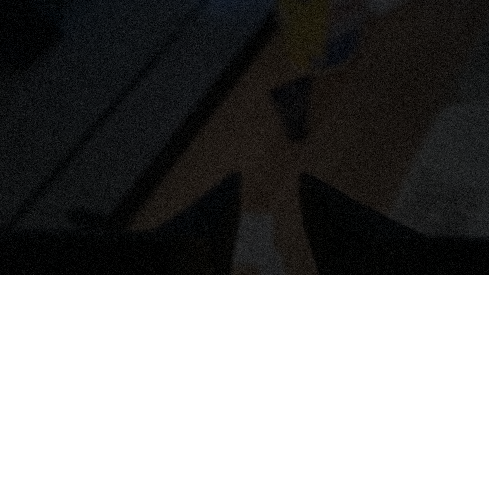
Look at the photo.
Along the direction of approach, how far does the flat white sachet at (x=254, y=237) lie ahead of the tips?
~5.1 inches
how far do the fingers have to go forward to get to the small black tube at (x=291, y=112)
~6.6 inches
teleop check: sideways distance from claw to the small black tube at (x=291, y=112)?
Right 1.5 inches
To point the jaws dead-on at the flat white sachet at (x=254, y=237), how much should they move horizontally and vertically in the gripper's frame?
Left 0.1 inches; down 5.7 inches
